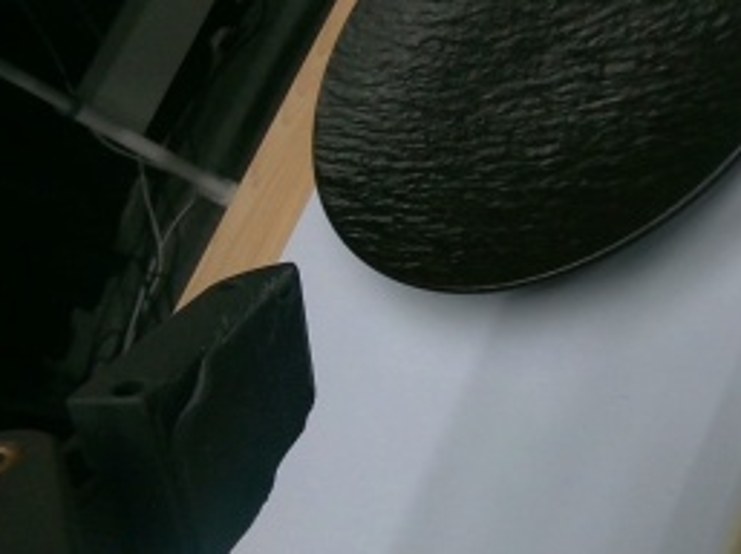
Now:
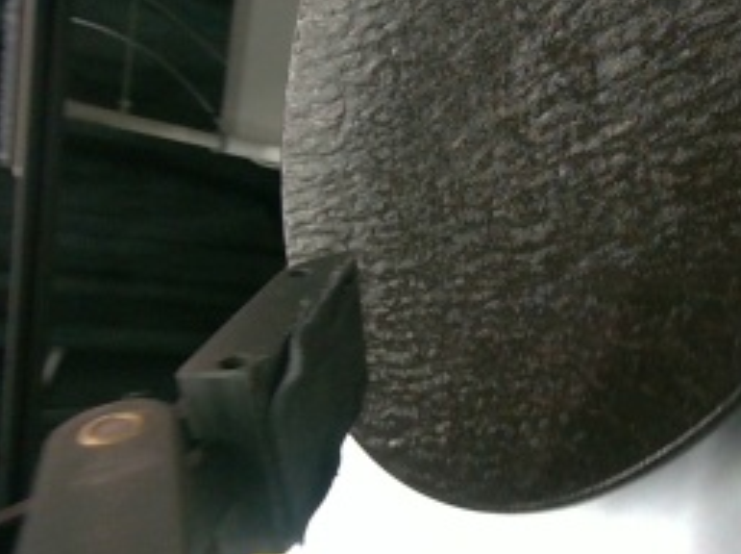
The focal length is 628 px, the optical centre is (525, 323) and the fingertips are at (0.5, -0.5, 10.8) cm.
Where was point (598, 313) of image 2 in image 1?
[588, 188]
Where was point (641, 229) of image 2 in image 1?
[623, 147]
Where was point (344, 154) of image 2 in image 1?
[382, 88]
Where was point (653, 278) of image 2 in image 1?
[629, 168]
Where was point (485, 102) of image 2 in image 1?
[518, 74]
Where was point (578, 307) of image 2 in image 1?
[574, 186]
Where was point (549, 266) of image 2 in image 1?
[553, 167]
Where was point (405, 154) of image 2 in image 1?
[439, 97]
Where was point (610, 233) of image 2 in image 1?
[601, 150]
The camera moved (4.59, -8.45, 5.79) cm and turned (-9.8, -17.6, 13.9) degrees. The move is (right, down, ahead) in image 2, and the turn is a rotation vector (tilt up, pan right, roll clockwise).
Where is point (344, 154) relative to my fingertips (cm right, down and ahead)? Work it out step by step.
Match in image 1: (382, 88)
Lens distortion: small
Corrected for the turn = (382, 88) rotated by (9.8, 17.6, -13.9) degrees = (505, -11)
Shift in y = -11 - 154 = -165 px
Pixels from centre = -11 - 323 = -334 px
Depth = (focal length · move down - pixels from centre · move ahead) / shift = (628 · (-8.45) - (-334) · 5.79) / (-165) = (-5306.6 - (-1933.86)) / (-165) = -3372.74 / (-165) = 20.4 cm
Right of the camera = (x - centre x) · depth / focal length = (344 - 525) · 20.4 / 628 = -5.9 cm
Down from the camera = (y - centre y) · depth / focal length = (154 - 323) · 20.4 / 628 = -5.5 cm
Offset = (right, down, depth) - fingertips = (-5.9, -5.5, 20.4) - (0.5, -0.5, 10.8) = (-6.4, -5.0, 9.6) cm
Is that point where the fingertips would close? no
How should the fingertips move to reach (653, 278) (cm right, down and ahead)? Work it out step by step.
Match in image 1: (629, 168)
Lens distortion: small
Corrected for the turn = (629, 168) rotated by (9.8, 17.6, -13.9) degrees = (794, -25)
Shift in y = -25 - 278 = -303 px
Pixels from centre = -25 - 323 = -348 px
Depth = (focal length · move down - pixels from centre · move ahead) / shift = (628 · (-8.45) - (-348) · 5.79) / (-303) = (-5306.6 - (-2014.92)) / (-303) = -3291.68 / (-303) = 10.9 cm
Right of the camera = (x - centre x) · depth / focal length = (653 - 525) · 10.9 / 628 = 2.2 cm
Down from the camera = (y - centre y) · depth / focal length = (278 - 323) · 10.9 / 628 = -0.8 cm
Offset = (right, down, depth) - fingertips = (2.2, -0.8, 10.9) - (0.5, -0.5, 10.8) = (1.7, -0.3, 0.1) cm
Is that point where the fingertips would close? yes
